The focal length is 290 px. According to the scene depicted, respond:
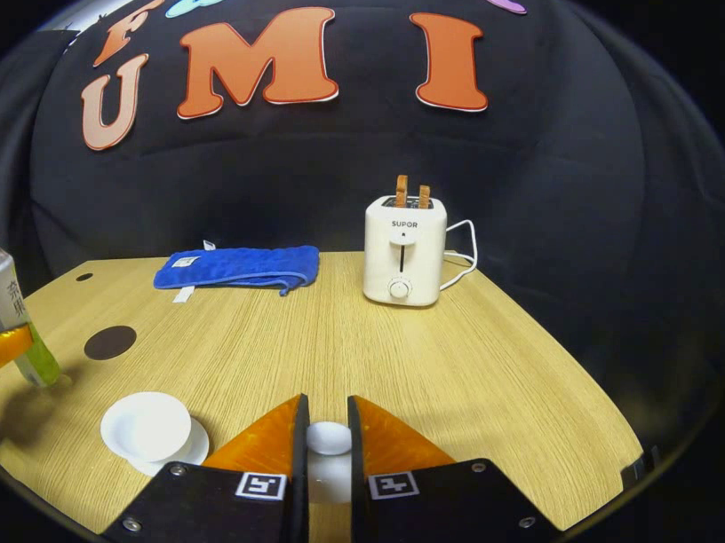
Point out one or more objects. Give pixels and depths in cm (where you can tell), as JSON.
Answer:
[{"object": "dark round coaster", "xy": [110, 342], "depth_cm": 28.7}, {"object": "wooden table", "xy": [375, 364], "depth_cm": 31.8}, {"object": "bottle", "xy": [11, 312]}, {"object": "folded blue cloth", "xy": [240, 267], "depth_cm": 52.6}, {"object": "white toaster", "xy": [404, 249], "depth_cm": 41.1}, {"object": "white teacup lid", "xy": [329, 438]}]

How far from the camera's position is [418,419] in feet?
0.761

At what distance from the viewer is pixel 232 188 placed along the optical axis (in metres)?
0.584

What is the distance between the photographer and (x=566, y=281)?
52.8 cm

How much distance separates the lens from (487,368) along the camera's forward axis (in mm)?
298

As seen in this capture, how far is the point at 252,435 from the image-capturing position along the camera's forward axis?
9.6 cm

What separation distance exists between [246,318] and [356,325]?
0.569ft

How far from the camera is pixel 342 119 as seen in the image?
0.511 meters

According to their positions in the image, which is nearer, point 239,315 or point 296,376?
point 296,376

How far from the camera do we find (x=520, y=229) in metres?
0.589

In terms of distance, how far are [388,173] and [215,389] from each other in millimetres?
554

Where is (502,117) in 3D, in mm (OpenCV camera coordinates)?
(327, -383, 487)

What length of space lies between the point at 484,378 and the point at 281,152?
594 millimetres

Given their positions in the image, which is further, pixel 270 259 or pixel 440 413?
pixel 270 259

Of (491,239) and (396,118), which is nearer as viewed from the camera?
(396,118)

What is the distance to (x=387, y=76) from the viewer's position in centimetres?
45.2

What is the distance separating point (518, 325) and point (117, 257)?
3.482ft

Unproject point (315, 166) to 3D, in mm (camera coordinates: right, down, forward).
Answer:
(-95, -259, 569)
